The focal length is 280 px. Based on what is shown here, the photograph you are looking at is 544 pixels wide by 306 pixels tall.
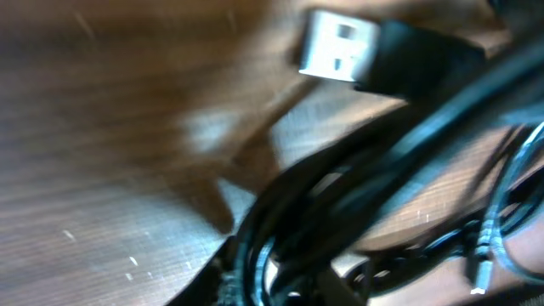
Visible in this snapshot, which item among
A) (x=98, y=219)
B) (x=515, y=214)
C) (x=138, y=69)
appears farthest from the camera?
(x=515, y=214)

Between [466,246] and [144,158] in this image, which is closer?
[144,158]

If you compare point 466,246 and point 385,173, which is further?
point 466,246

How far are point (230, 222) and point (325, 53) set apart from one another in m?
0.061

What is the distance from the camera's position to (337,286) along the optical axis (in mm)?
61

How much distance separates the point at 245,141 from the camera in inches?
2.80

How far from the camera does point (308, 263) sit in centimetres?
7.5

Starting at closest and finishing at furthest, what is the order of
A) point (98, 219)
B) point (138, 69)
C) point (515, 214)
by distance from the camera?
point (138, 69)
point (98, 219)
point (515, 214)

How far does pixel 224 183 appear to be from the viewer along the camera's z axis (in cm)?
7.9

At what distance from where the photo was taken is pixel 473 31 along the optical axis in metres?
0.068

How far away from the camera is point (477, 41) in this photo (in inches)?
2.74

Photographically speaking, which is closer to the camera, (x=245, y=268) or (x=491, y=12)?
(x=491, y=12)

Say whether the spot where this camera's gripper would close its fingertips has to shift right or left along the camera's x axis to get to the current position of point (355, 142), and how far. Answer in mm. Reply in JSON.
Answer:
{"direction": "right", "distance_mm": 24}

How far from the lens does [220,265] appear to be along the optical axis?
0.071m

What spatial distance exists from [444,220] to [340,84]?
0.378ft

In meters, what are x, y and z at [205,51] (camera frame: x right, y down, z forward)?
(-0.013, -0.020, 0.054)

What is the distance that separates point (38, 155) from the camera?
58 millimetres

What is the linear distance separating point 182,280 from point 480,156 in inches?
5.09

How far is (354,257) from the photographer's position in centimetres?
13.9

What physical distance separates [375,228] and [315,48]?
95 millimetres

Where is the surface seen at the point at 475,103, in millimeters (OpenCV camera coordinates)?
(46, -11, 62)

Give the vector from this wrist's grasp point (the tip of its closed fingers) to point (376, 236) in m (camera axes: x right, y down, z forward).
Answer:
(0.051, 0.006, 0.036)

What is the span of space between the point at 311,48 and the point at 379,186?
38 mm

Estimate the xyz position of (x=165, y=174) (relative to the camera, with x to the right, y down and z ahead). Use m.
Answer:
(-0.028, 0.005, 0.071)

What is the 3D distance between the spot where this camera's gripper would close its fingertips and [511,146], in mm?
105

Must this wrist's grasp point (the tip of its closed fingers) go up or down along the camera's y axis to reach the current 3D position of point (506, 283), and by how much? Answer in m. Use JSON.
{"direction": "down", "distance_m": 0.109}

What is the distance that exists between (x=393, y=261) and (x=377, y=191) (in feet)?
0.324
